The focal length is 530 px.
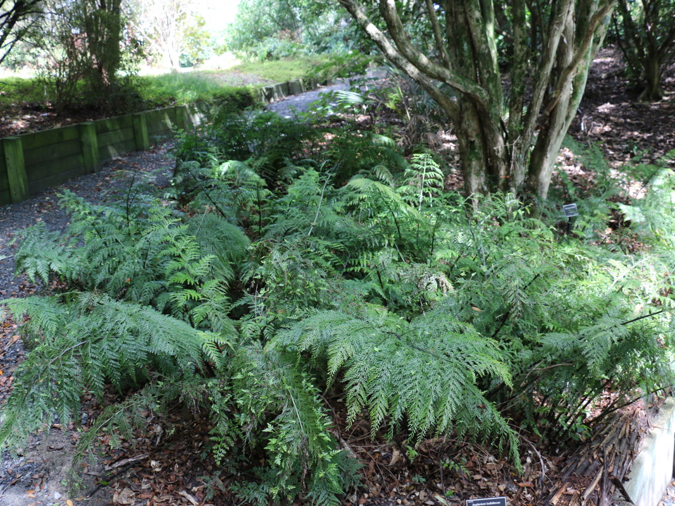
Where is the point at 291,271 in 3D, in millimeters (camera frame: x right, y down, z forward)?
(-229, 89, 2640)

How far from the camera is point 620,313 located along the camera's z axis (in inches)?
106

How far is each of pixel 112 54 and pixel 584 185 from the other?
7166 mm

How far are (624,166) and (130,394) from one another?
5.51 meters

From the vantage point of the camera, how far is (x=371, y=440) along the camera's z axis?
266 cm

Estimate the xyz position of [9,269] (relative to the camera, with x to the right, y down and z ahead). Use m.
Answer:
(-2.70, 0.14, 4.34)

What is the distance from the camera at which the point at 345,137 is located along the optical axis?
5776 millimetres

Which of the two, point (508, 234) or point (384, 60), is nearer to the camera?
point (508, 234)

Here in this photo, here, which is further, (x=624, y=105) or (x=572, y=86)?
(x=624, y=105)

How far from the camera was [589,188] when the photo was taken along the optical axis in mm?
6234

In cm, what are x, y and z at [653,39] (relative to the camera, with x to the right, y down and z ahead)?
(536, -363, 918)

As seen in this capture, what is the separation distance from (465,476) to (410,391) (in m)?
1.08

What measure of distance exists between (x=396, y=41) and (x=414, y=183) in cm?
144

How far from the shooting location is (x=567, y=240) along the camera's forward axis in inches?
183

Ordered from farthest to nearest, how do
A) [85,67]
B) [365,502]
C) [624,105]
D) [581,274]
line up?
1. [624,105]
2. [85,67]
3. [581,274]
4. [365,502]

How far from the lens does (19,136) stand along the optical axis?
593 cm

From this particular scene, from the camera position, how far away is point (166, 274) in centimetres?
291

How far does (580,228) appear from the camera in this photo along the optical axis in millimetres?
4852

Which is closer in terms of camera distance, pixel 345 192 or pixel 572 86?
pixel 345 192

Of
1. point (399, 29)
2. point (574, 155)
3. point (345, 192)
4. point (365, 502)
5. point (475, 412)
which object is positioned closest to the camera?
point (475, 412)

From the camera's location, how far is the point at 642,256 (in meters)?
3.50

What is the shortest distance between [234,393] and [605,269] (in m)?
2.30

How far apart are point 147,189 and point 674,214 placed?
4337 millimetres
